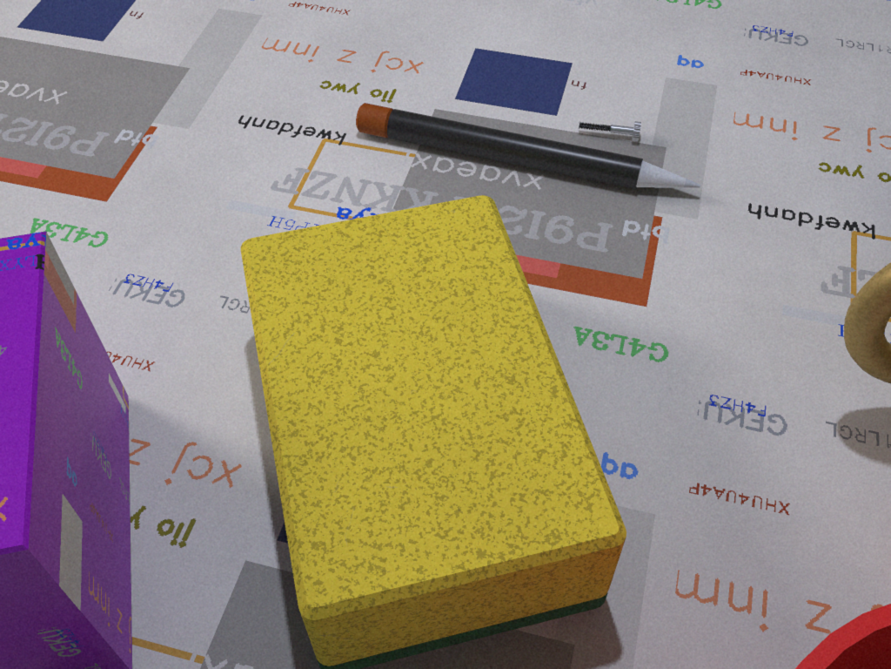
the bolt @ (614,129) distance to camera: 344 millimetres
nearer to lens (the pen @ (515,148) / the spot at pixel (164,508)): the spot at pixel (164,508)
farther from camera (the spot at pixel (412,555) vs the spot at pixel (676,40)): the spot at pixel (676,40)
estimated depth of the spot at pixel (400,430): 226 millimetres
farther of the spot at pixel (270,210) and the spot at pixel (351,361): the spot at pixel (270,210)
